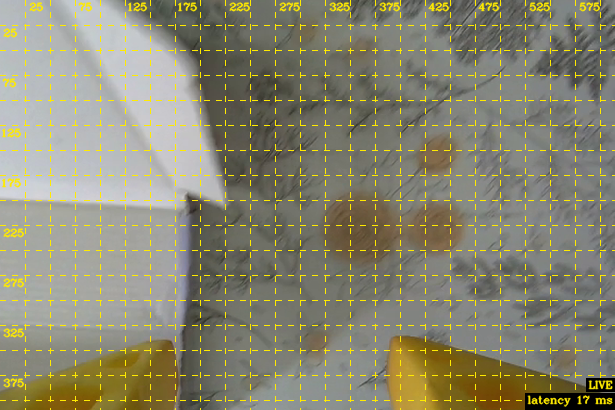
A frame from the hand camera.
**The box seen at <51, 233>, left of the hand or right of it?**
Left.

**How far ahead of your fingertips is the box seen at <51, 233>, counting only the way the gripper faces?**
12.0cm.

